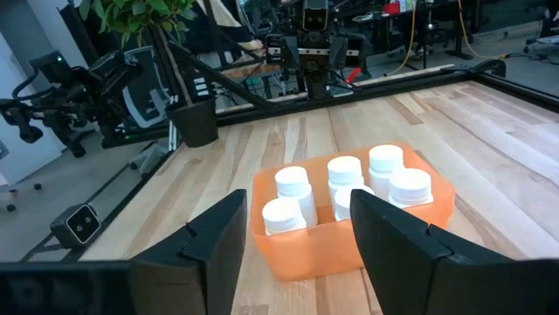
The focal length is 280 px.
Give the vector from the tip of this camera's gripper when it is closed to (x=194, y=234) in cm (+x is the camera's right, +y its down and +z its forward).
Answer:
(-3.1, 0.0, -4.0)

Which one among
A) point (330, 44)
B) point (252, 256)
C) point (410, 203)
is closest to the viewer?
point (410, 203)

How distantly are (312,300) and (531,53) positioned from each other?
4.308m

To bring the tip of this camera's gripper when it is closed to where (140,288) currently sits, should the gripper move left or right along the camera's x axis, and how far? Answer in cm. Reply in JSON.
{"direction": "left", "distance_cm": 2.8}

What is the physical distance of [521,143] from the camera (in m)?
0.399

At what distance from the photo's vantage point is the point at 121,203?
0.500m

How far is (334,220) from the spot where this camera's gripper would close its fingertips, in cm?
24.8

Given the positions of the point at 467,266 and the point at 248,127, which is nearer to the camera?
the point at 467,266

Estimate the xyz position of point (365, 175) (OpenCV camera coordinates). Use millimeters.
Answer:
(111, 24, 362)

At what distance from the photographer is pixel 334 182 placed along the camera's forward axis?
267 mm

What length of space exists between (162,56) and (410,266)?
688 millimetres

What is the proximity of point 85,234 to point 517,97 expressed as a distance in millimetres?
776

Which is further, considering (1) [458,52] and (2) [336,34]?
(1) [458,52]

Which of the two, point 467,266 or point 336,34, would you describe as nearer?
point 467,266

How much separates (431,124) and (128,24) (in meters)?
0.596

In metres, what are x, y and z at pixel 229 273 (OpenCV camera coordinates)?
(-0.014, 0.032, 0.079)

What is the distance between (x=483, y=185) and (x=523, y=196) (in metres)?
0.038

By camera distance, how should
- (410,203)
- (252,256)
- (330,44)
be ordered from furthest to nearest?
1. (330,44)
2. (252,256)
3. (410,203)

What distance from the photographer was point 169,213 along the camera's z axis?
0.440 m

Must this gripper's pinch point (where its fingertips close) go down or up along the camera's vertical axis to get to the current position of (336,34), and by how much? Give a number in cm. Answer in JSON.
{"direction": "up", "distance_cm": 25.1}

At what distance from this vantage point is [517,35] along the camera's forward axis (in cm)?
380.9

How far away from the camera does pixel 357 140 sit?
1.717 feet

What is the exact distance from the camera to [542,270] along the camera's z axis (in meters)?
0.039

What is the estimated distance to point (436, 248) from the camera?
64 millimetres

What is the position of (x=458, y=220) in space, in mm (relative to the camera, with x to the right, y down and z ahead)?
(191, 67, 300)

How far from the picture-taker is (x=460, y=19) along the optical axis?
3.419 metres

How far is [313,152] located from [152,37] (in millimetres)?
429
